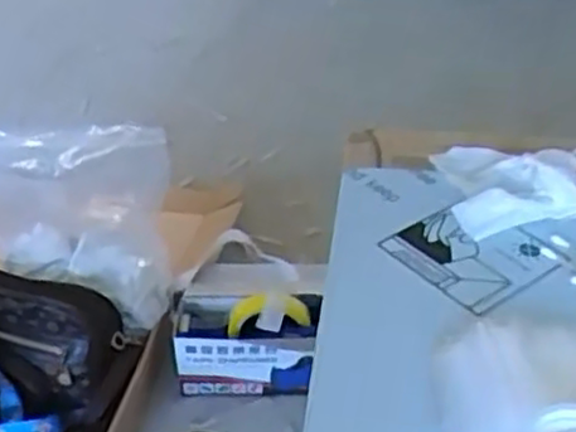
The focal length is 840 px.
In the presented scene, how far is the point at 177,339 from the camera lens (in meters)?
1.018

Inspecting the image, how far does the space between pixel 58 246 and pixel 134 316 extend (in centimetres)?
13.9

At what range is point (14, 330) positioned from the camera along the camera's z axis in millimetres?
986

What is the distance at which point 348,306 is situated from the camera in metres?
0.512

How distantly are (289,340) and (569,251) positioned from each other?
50.2 cm

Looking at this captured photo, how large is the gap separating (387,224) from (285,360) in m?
0.476

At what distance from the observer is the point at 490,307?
0.512 metres

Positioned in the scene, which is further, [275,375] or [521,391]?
[275,375]

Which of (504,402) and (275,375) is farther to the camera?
(275,375)

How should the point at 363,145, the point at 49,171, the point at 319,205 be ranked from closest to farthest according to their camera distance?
the point at 363,145, the point at 49,171, the point at 319,205

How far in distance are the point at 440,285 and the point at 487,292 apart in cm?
2.9

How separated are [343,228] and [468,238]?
0.280 ft

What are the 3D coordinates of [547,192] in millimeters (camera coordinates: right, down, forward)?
(178, -16, 570)

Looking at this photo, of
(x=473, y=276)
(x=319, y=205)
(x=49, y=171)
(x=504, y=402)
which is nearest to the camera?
(x=504, y=402)

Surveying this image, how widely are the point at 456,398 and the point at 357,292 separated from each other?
0.106 metres

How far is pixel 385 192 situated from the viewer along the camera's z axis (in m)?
0.616

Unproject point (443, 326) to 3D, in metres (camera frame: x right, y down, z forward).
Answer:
(0.092, 0.066, 0.495)

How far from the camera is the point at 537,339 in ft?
1.574

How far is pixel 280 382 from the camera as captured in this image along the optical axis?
1039 millimetres

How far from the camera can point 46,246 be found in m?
1.085

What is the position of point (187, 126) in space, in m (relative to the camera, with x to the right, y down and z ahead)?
(-0.196, -0.174, 1.629)

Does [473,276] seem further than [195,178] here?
No

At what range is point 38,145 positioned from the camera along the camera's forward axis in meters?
0.893
